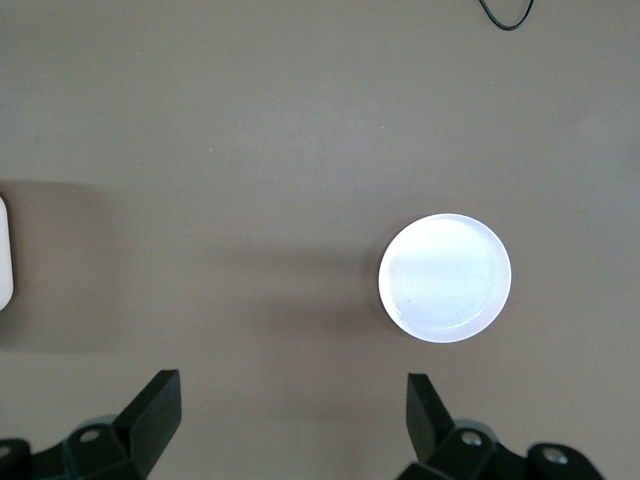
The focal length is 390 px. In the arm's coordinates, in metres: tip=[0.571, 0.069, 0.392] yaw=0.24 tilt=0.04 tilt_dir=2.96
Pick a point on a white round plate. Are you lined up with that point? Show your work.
White round plate: pixel (445, 267)
Going straight down, the gripper lands at: (321, 255)
Gap right in the picture ≈ 0.177 m
Gap up in the picture ≈ -0.019 m
Picture right, in the arm's axes = (cos(yaw), sin(yaw)) = (cos(0.24), sin(0.24)) = (0.971, 0.238)
Picture up, in the arm's axes = (-sin(yaw), cos(yaw)) = (-0.238, 0.971)
Move = gap right × picture right + gap up × picture up = 0.177 × (0.971, 0.238) + (-0.019) × (-0.238, 0.971) = (0.176, 0.024) m
New position = tip + move = (0.571, 0.069) + (0.176, 0.024) = (0.747, 0.093) m
Distance to move = √(0.176² + 0.024²) = 0.178 m
Lined up (within 0.02 m)? 0.178 ≥ 0.02, so no
